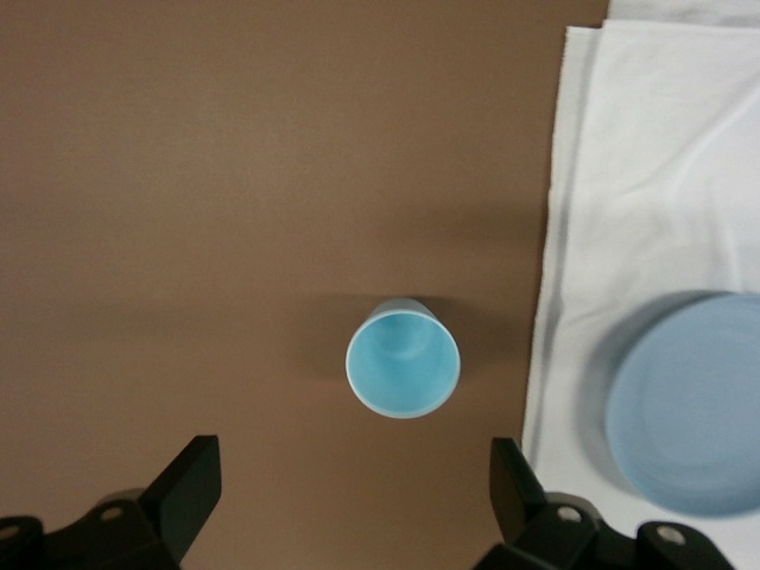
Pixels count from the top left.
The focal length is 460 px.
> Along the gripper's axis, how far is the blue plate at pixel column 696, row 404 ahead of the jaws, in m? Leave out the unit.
0.217
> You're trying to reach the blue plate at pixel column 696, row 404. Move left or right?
right
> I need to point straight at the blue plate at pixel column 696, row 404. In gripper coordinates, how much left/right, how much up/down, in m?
right 0.274, down 0.053
